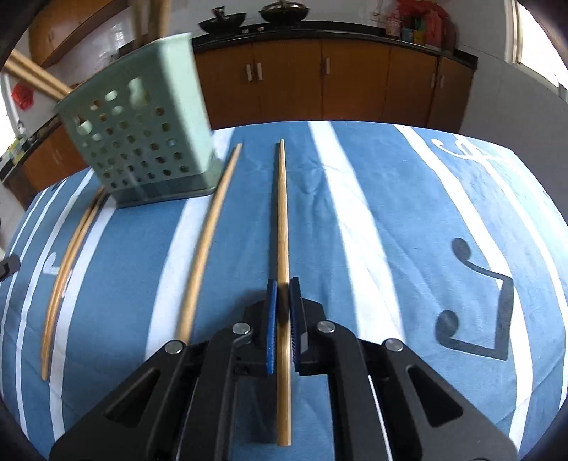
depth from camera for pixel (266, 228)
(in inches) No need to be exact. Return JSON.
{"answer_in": 6}
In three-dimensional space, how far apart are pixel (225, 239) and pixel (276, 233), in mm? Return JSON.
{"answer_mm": 38}
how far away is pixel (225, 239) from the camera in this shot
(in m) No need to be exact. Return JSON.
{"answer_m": 0.16}
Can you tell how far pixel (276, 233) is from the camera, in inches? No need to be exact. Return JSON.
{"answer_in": 6}
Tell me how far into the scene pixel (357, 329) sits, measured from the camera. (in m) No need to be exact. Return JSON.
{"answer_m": 0.11}
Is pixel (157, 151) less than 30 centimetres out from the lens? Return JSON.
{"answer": true}
